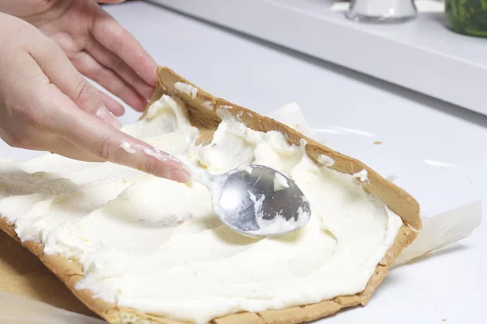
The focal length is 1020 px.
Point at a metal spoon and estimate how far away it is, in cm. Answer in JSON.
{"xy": [256, 200], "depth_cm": 63.4}
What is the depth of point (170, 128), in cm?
76.0
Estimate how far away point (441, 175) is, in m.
0.775
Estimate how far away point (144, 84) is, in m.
0.864
